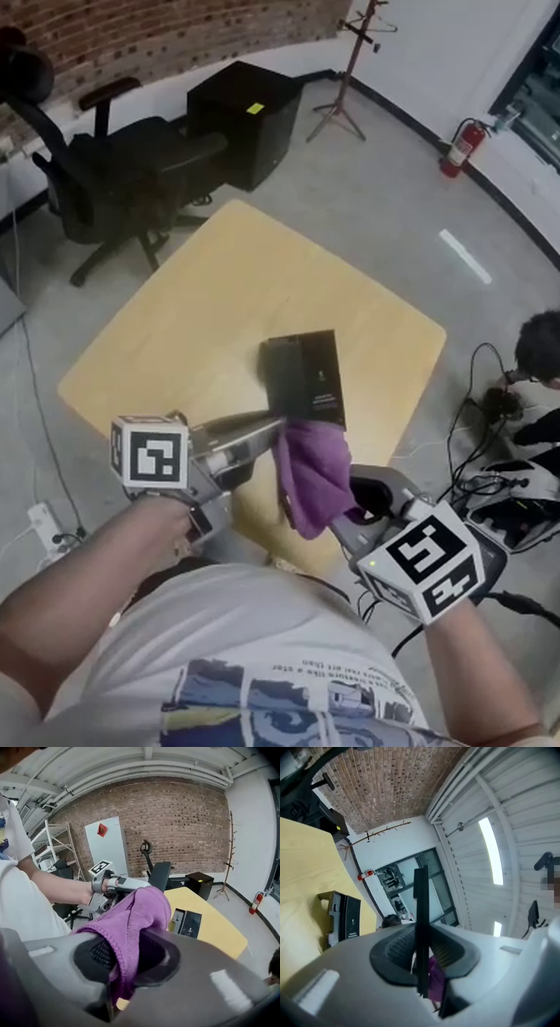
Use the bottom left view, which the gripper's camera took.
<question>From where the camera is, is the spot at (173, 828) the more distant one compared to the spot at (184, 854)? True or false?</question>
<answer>false</answer>
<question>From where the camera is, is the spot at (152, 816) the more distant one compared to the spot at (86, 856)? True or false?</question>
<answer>false</answer>
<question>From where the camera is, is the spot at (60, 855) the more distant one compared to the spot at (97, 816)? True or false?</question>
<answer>true</answer>
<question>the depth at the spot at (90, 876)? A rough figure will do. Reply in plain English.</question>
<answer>In this image, the depth of the spot at (90, 876) is roughly 1.9m.</answer>
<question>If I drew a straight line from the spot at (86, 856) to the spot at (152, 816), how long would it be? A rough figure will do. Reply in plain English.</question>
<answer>The segment joining the spot at (86, 856) and the spot at (152, 816) has a length of 1.6m.</answer>
